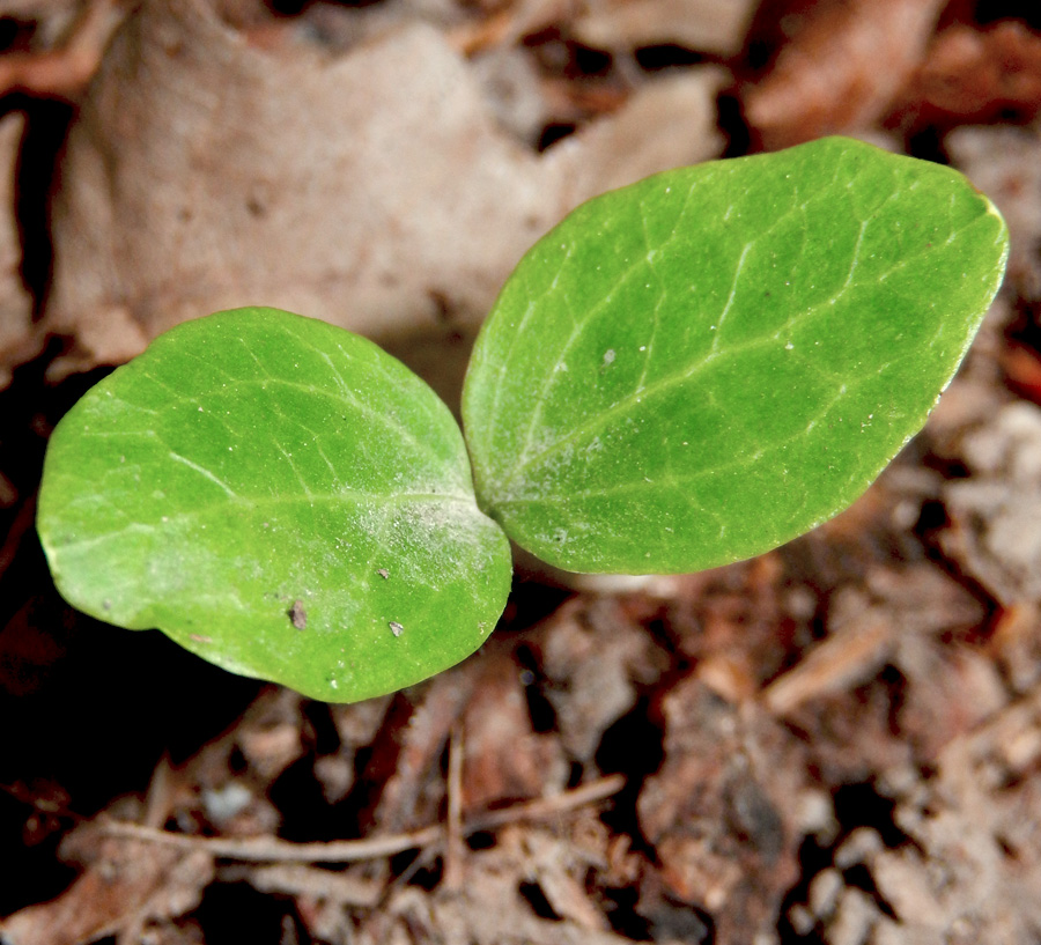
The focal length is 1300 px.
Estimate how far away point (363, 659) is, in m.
0.08
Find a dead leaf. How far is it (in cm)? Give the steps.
Location: (725, 811)
Edge pixels: (695, 677), (742, 940)
Span in the image = sqrt((742 - 695)**2 + (940 - 677)**2) = 267 px
Real span ~ 2.2 cm
Depth = focal length * real span / span in the image = 1300 * 2.2 / 267 = 10.7 cm
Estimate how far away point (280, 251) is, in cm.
12.1
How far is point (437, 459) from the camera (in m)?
0.10
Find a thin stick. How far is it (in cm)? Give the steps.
Location: (367, 843)
Edge pixels: (108, 834), (621, 788)
Span in the image = sqrt((621 - 108)**2 + (834 - 788)**2) = 515 px
Real span ~ 4.1 cm
Depth = focal length * real span / span in the image = 1300 * 4.1 / 515 = 10.3 cm
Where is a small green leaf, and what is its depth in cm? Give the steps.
Location: (726, 352)
Edge pixels: (481, 491), (990, 204)
Span in the image = sqrt((990 - 481)**2 + (491 - 204)**2) = 584 px
Real span ~ 4.0 cm
Depth = focal length * real span / span in the image = 1300 * 4.0 / 584 = 8.9 cm
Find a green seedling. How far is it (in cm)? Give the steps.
Location: (566, 423)
Edge pixels: (59, 583), (1003, 257)
Span in the image = sqrt((1003 - 59)**2 + (583 - 257)**2) = 999 px
Real span ~ 6.7 cm
Depth = focal length * real span / span in the image = 1300 * 6.7 / 999 = 8.7 cm
